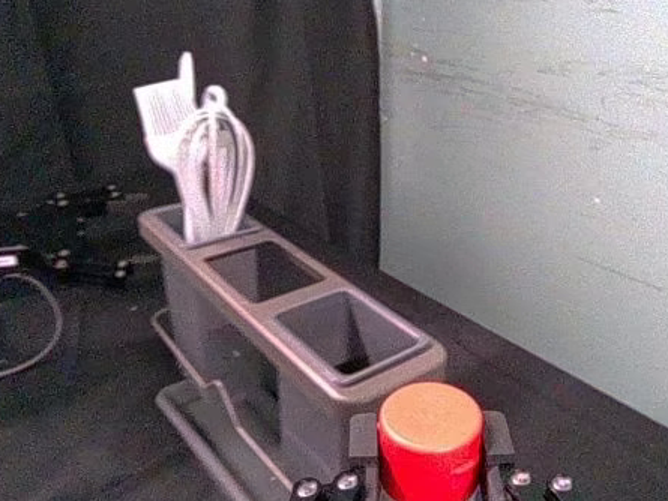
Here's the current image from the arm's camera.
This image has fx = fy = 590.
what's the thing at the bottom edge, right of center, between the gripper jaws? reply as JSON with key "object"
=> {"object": "red cylindrical object with a flat orange-looking top"}
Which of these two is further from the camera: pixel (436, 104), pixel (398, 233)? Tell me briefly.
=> Of the pair pixel (436, 104) and pixel (398, 233), the one farther out is pixel (398, 233).
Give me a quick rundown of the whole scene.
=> A utensil holder with a row of open compartments stands on a dark surface, with a whisk and another pale utensil in the far compartment. The gripper is at the bottom with a red cylinder between its jaws. Behind are dark curtains and a pale grey-green panel, with some black hardware and a cable on the left.
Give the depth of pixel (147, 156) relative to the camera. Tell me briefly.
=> Seen from the camera, pixel (147, 156) lies at a depth of 93.5 cm.
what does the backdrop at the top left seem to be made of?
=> It looks like dark fabric, hanging in folds like a curtain.
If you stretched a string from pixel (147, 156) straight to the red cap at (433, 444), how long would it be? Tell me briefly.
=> As the crow flies, pixel (147, 156) to the red cap at (433, 444) is 88.2 cm.
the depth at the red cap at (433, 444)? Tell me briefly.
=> The z-distance from the camera to the red cap at (433, 444) is 13.0 cm.
